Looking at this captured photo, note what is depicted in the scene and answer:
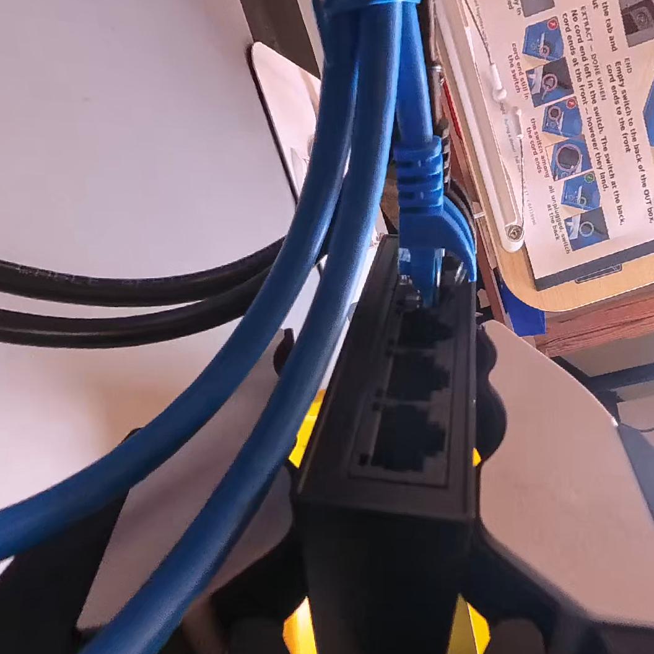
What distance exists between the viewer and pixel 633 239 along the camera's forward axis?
0.38 m

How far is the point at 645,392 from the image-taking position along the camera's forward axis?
9.594 ft

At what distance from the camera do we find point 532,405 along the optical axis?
0.09 metres

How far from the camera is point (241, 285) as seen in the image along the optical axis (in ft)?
0.35

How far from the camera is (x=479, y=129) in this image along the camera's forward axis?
373mm

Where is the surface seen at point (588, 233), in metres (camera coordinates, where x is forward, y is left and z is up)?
(0.386, -0.215, 0.074)

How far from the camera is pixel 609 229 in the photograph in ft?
1.26

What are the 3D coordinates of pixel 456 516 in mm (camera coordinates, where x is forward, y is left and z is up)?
(63, -18, -25)

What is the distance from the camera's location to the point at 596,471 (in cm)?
7.6

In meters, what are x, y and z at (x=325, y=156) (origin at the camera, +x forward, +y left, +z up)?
(0.079, -0.001, 0.025)

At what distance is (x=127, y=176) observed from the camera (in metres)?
0.27

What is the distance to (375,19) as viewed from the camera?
72 mm
